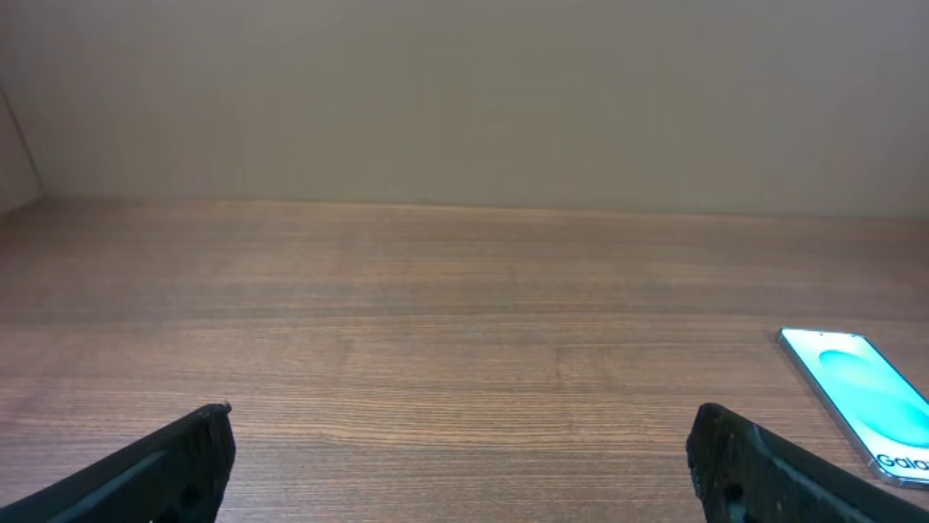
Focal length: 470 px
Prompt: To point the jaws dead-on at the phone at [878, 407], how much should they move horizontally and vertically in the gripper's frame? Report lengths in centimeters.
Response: The gripper should go 29.3 centimeters right and 16.4 centimeters down.

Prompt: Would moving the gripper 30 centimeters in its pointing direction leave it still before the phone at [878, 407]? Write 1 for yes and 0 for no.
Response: 0

